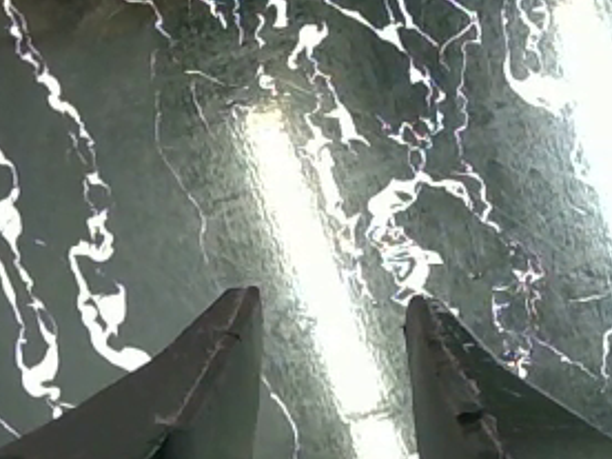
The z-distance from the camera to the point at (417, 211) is 38 cm.
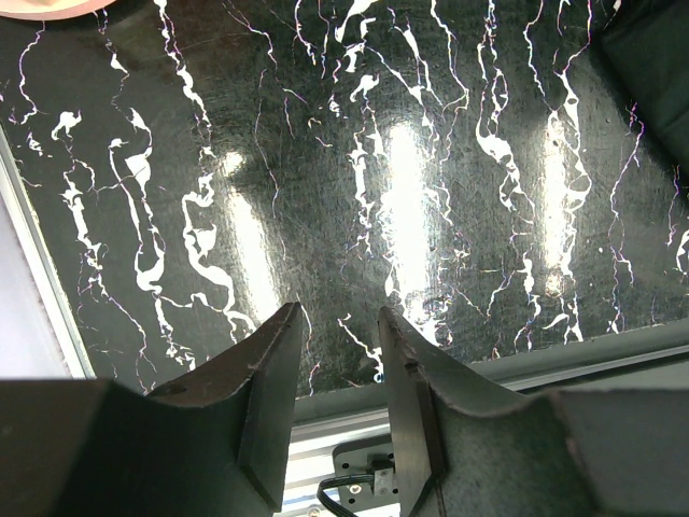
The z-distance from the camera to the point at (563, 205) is 32 cm.
